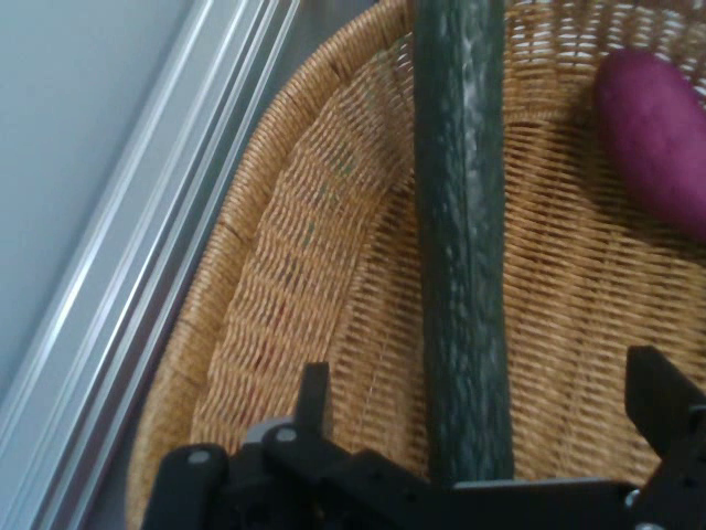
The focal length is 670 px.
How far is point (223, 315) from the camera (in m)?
0.297
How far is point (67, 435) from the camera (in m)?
0.361
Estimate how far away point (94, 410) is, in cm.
36.8
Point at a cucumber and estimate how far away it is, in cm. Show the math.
Location: (462, 277)
Endpoints: (421, 242), (503, 241)
Apparent span = √((503 − 421)² + (242 − 241)²) = 82 px
True span ≈ 3.2 cm
Distance from the camera = focal length × true span ÷ apparent span = 670 × 3.2 ÷ 82 = 26.1 cm
